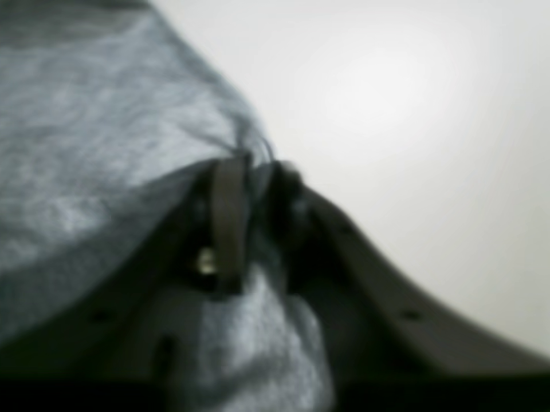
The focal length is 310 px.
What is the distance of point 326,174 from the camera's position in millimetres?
114

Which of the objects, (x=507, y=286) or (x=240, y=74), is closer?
(x=240, y=74)

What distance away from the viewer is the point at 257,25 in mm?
98

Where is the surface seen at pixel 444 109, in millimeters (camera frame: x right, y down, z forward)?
(64, -36, 121)

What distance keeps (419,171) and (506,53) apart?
5.5 centimetres

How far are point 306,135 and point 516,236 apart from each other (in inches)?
4.44

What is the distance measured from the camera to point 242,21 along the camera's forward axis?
96 millimetres

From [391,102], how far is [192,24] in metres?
0.07

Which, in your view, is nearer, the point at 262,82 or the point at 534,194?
the point at 262,82

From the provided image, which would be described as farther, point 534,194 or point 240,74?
point 534,194

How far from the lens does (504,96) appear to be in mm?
127

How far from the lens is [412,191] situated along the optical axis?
0.13 m

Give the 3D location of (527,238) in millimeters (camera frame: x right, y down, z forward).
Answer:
(116, 15, 150)

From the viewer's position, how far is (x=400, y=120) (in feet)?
0.38

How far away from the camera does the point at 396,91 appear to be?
0.375ft

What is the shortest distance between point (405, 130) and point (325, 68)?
3.8 centimetres

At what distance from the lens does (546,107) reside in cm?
13.4

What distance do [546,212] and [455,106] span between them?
7.5 centimetres

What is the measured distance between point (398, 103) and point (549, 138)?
3.01 inches

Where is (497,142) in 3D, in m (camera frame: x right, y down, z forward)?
(0.090, -0.026, 0.131)

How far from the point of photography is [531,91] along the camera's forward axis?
130 mm
